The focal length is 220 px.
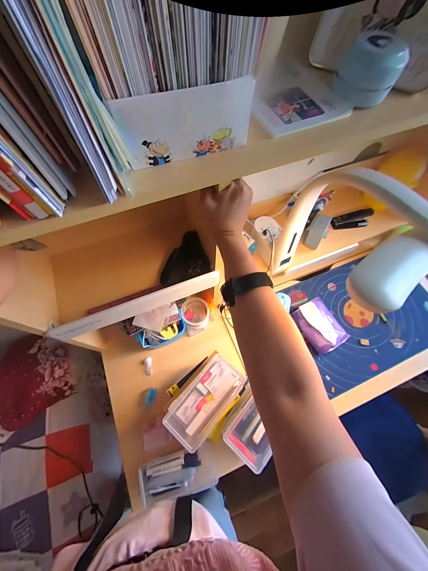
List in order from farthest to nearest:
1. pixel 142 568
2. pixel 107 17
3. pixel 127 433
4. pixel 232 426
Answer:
pixel 127 433 > pixel 232 426 > pixel 142 568 > pixel 107 17

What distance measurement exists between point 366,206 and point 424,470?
1.225m

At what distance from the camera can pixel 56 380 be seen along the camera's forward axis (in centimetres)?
82.4

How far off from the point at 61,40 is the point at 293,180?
2.221ft

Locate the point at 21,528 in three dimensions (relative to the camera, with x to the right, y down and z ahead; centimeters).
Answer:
(-61.8, 77.9, 70.8)

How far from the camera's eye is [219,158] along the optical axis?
0.289 m

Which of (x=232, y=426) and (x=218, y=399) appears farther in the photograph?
(x=218, y=399)

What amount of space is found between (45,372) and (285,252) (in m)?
0.943

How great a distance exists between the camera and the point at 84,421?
0.828 m

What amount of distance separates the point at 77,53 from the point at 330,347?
2.524ft

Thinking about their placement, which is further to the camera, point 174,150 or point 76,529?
point 76,529

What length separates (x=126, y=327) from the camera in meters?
0.652

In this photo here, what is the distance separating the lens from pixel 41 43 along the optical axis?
0.549ft

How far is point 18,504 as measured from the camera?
0.736 m

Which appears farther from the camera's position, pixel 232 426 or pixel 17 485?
pixel 17 485

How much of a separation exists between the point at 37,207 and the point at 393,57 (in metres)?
0.472

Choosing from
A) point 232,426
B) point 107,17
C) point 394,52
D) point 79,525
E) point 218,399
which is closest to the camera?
point 107,17

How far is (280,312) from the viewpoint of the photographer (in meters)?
0.272

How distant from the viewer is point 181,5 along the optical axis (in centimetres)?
17.3

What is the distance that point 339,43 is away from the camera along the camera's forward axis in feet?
1.141

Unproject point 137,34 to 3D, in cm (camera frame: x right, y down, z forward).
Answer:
(-6.2, -20.2, 17.8)

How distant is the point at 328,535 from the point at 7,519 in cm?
110.6

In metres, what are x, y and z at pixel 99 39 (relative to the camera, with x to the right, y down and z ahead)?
(-0.090, -0.192, 0.173)
